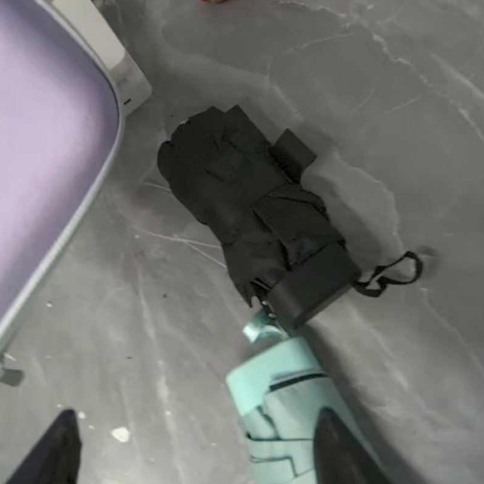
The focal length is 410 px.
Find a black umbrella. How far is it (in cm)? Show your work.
Location: (258, 210)
Opposite edges: (178, 126), (343, 290)
Span in the image = √((343 − 178)² + (290 − 126)²) = 233 px
Actual span ≈ 15.9 cm
Distance = focal length × actual span / span in the image = 410 × 15.9 / 233 = 28.0 cm
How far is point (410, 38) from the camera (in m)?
0.33
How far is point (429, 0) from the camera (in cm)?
33.2
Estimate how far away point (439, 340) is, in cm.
24.2
